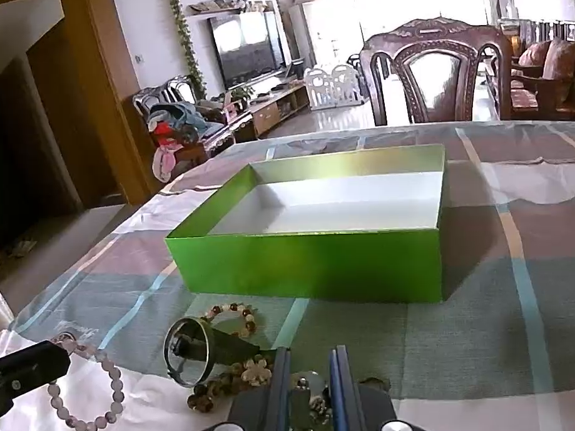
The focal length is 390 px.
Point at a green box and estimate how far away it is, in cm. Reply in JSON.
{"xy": [382, 236], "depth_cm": 29.5}
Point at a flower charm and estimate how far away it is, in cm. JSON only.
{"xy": [257, 372], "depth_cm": 27.9}
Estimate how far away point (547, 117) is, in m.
2.10
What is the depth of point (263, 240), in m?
0.34
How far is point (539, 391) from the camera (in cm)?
21.9
